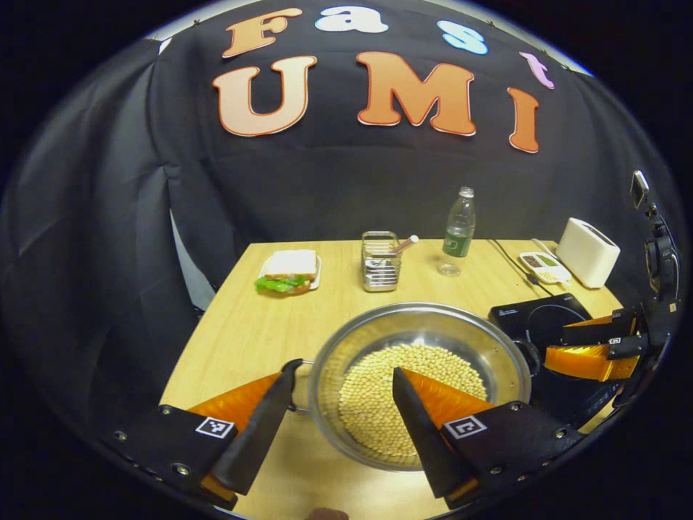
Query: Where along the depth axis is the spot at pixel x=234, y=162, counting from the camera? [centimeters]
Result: about 53.4 centimetres
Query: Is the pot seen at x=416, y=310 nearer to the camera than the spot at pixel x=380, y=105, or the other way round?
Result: the pot seen at x=416, y=310
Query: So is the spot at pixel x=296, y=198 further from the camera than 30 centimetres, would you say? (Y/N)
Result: Y
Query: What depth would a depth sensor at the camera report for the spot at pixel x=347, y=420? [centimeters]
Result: about 21.7 centimetres
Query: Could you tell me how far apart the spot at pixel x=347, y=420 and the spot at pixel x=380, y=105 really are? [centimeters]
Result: about 71.6 centimetres
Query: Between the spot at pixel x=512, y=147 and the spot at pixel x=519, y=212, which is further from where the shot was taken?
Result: the spot at pixel x=519, y=212
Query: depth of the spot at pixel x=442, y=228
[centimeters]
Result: about 68.0 centimetres
